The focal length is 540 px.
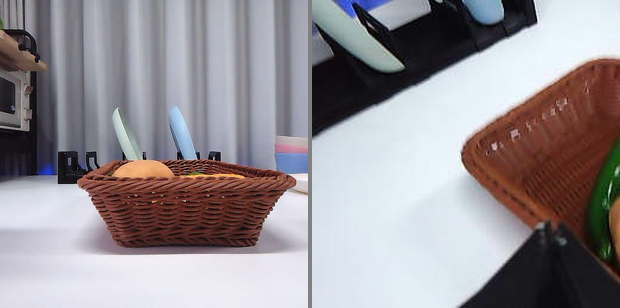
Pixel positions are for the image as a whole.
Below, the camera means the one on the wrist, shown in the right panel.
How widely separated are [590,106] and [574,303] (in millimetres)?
437

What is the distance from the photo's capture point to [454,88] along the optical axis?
635 mm

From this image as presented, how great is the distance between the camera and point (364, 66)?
2.050ft

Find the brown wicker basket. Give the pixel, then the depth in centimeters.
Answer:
(555, 125), 49.4 centimeters

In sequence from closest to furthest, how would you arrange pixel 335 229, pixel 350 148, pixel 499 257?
pixel 499 257, pixel 335 229, pixel 350 148

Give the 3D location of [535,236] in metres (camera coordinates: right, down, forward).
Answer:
(0.016, 0.019, 0.121)

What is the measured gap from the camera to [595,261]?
0.105 meters

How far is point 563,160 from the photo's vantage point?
1.625 ft

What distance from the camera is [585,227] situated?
1.416 ft

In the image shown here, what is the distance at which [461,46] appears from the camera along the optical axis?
0.665 m

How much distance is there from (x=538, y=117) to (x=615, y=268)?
16.0 cm

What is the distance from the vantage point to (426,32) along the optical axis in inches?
27.52

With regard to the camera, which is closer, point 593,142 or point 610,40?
point 593,142

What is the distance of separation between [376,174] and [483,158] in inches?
5.87

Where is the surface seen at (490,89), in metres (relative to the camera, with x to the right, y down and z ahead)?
(0.028, -0.074, 0.620)

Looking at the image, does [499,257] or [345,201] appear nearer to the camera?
[499,257]

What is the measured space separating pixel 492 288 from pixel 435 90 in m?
0.554

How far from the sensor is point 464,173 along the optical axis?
0.534 metres
